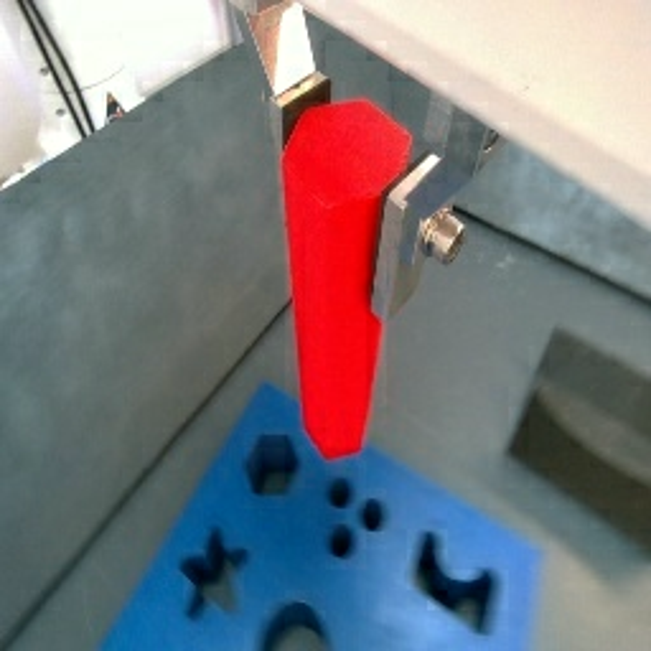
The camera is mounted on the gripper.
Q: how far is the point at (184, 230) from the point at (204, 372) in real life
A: Roughly 10.7 cm in a straight line.
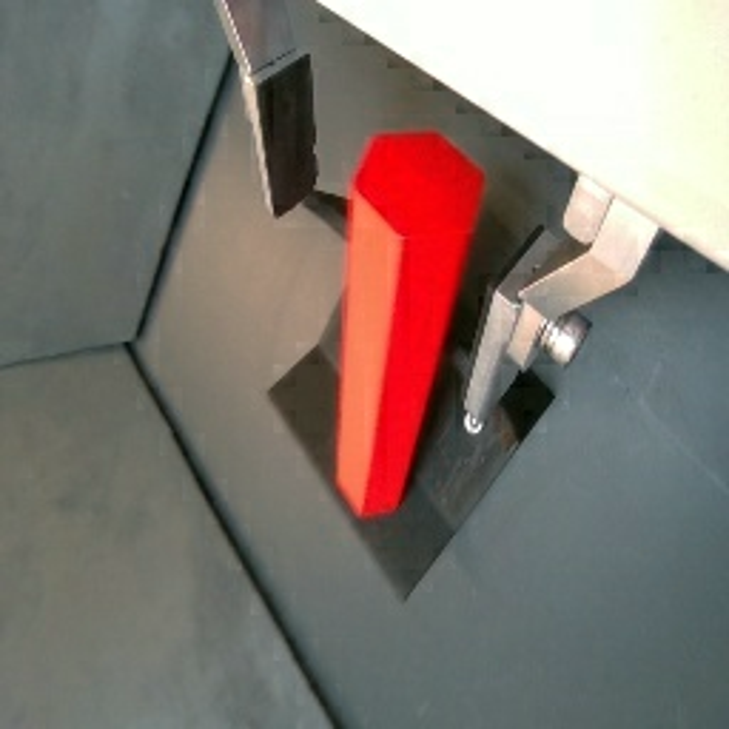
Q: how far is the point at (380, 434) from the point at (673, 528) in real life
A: Roughly 13.5 cm in a straight line.
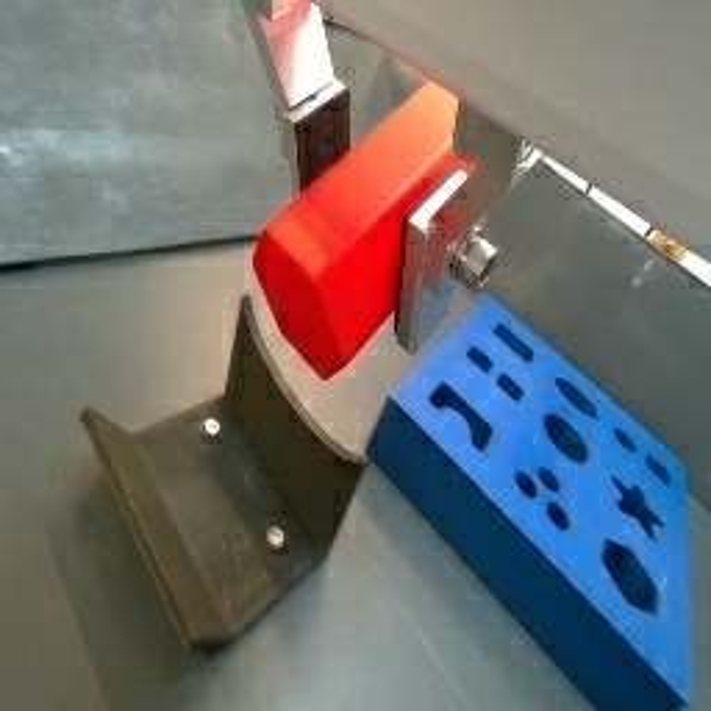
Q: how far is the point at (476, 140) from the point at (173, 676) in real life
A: Roughly 22.6 cm in a straight line.
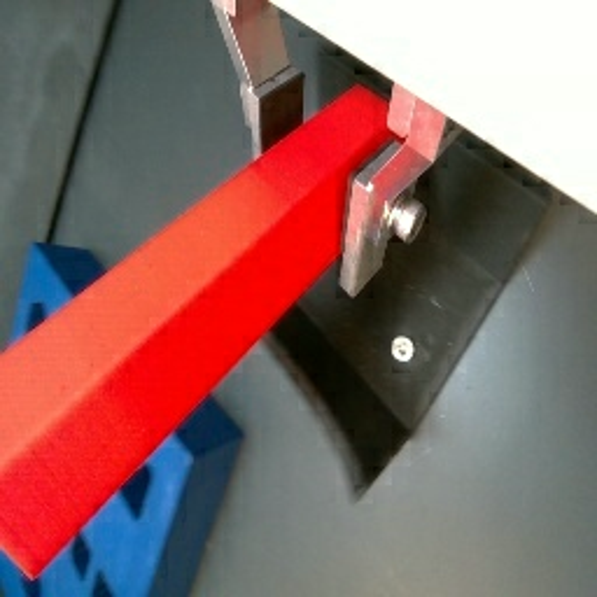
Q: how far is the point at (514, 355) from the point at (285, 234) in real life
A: Roughly 12.5 cm in a straight line.
